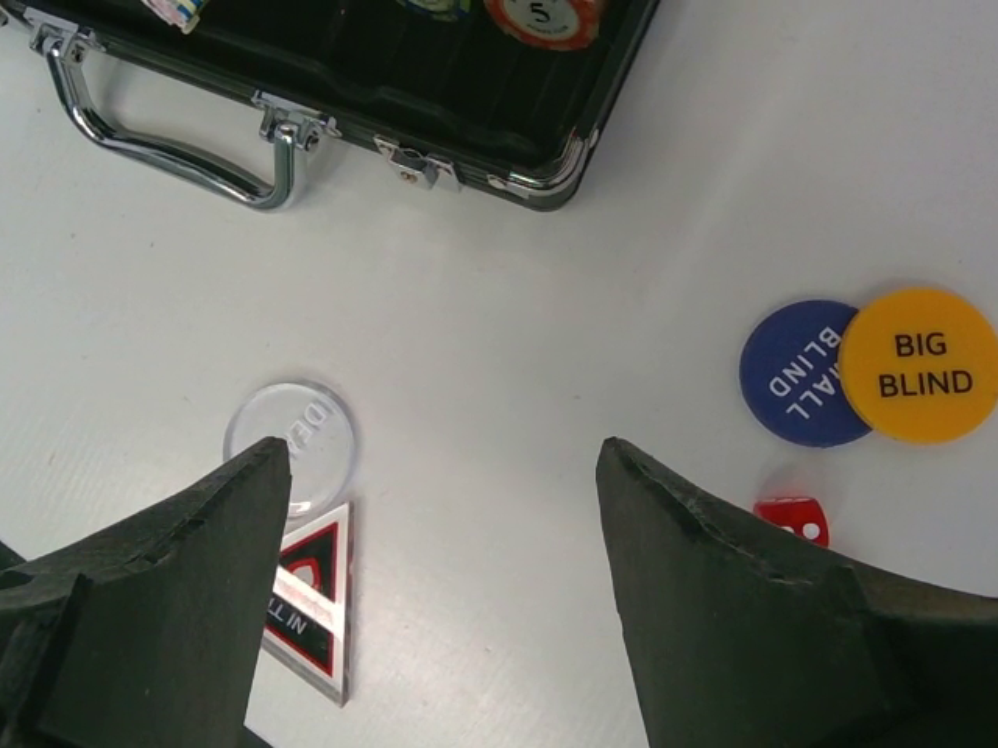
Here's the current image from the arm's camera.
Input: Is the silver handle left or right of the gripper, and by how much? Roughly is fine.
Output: Left 52mm
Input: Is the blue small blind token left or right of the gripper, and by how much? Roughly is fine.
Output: Right 112mm
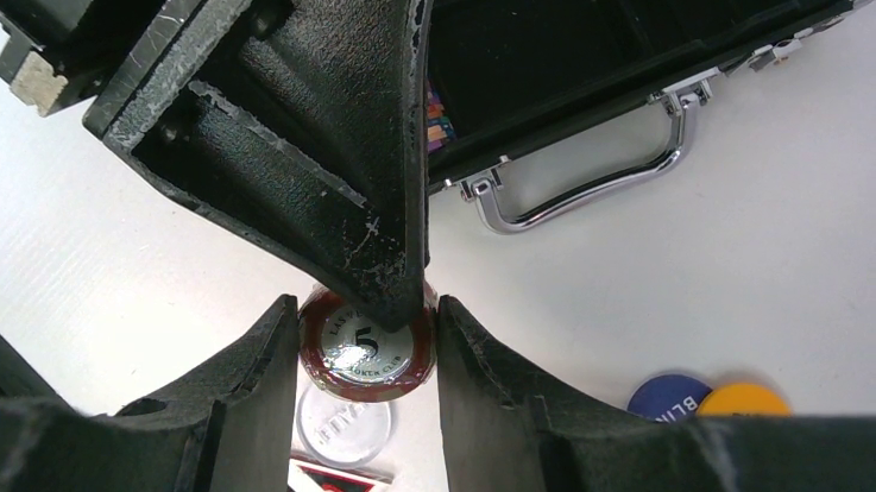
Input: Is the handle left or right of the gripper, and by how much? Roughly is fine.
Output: Right 146mm
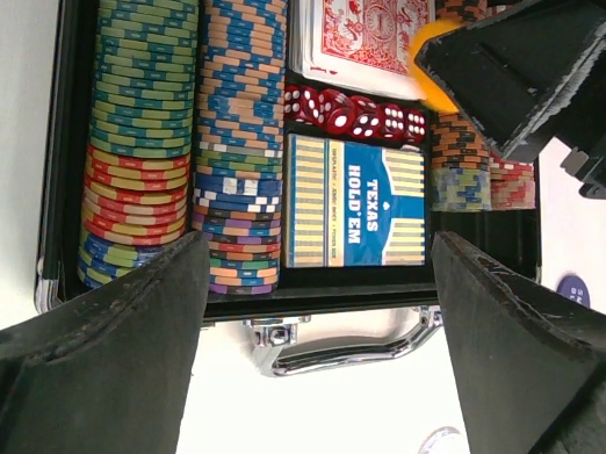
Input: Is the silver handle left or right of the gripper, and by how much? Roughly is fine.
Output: Left 23mm
